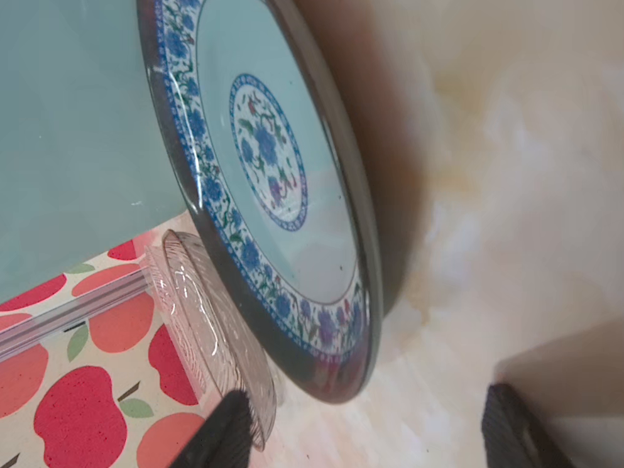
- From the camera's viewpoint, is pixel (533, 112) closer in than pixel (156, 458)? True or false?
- True
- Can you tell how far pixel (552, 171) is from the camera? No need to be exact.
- Approx. 6 centimeters
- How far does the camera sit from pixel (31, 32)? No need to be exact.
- Approx. 15 centimeters
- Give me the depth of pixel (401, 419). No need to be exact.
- Approx. 15 centimeters
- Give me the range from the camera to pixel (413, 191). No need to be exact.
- Approx. 10 centimeters
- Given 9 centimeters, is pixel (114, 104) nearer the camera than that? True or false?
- False
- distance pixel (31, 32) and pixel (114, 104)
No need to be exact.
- Approx. 5 centimeters
